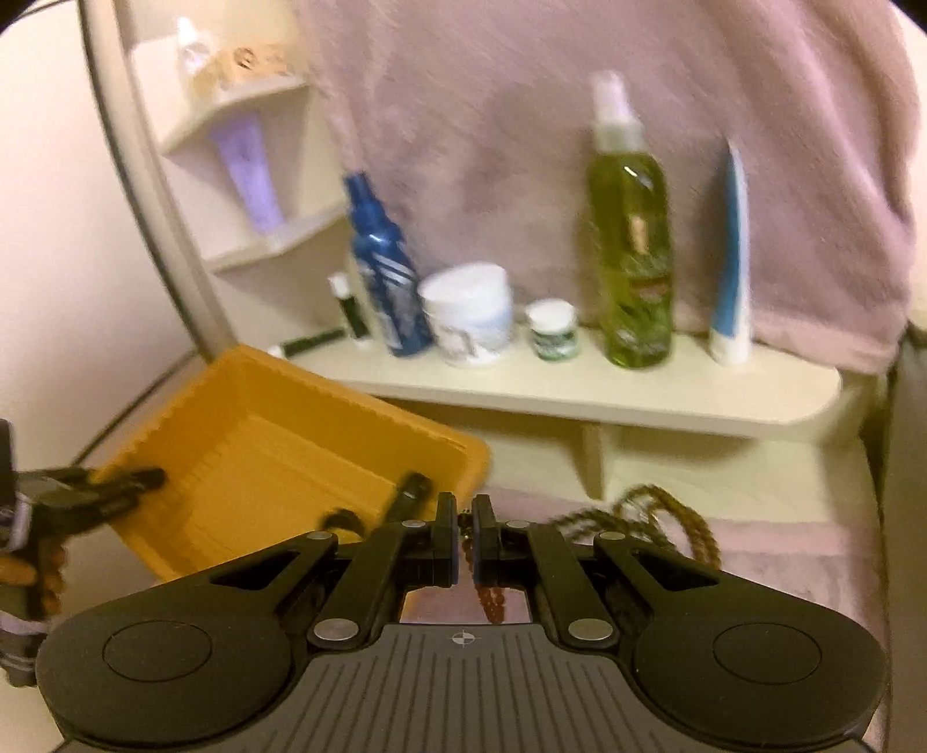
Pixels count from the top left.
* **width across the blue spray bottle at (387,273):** 3.7 cm
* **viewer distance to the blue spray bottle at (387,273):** 30.9 cm
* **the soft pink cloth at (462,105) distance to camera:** 24.2 cm
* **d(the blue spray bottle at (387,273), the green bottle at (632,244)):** 17.4 cm
